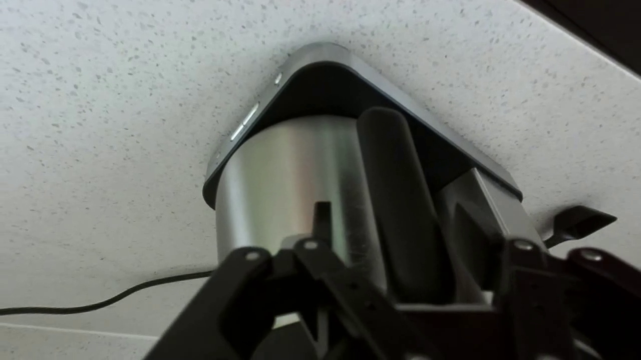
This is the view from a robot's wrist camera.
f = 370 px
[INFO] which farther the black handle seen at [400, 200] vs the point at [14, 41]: point at [14, 41]
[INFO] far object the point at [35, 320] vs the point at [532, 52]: point at [35, 320]
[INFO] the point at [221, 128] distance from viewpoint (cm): 30.0
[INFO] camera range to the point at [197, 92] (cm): 27.4
